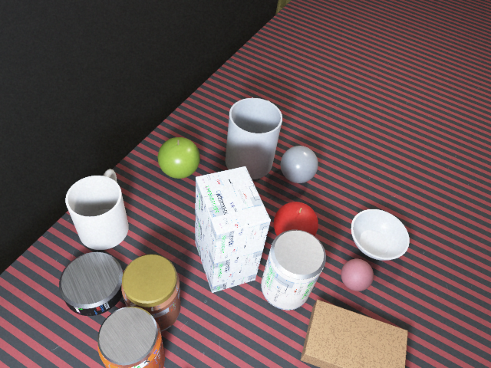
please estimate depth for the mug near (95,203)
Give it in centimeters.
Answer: about 67.6 centimetres
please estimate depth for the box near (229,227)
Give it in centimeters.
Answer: about 50.4 centimetres
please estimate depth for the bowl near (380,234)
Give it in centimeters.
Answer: about 71.6 centimetres
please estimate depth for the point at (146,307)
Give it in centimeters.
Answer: about 51.7 centimetres
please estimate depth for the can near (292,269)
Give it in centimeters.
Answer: about 54.1 centimetres
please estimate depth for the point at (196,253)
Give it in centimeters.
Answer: about 66.6 centimetres
